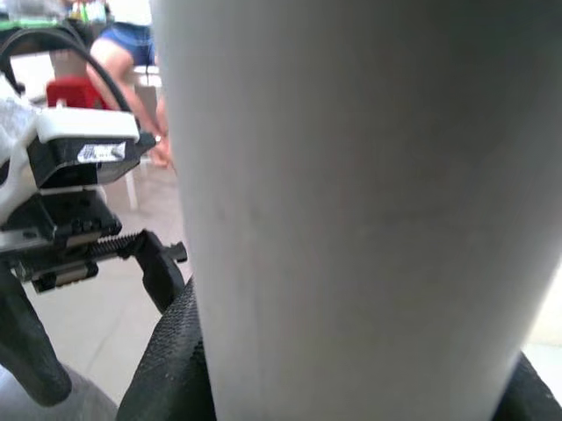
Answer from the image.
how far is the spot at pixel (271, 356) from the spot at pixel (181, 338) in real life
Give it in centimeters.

About 1.9 cm.

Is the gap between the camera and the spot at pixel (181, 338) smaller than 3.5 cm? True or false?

False.

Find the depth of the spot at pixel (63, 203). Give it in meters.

About 0.175 m.

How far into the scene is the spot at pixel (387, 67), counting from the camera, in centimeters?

About 4.4 cm.

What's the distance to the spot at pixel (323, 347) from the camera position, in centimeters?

About 5.8 cm.

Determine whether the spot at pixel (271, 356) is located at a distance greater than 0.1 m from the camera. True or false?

False.

